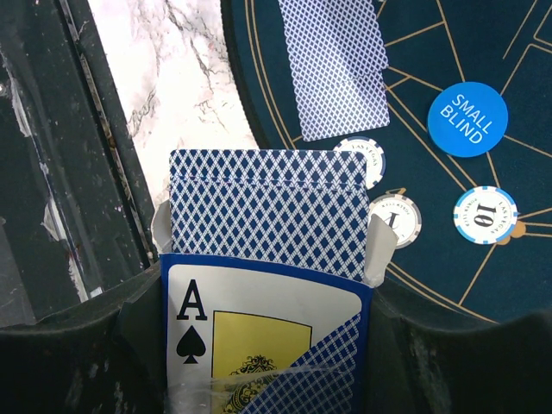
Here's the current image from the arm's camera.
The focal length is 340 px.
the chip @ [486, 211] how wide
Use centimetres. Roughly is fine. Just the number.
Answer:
4
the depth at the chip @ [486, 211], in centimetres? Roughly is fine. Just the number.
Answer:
23
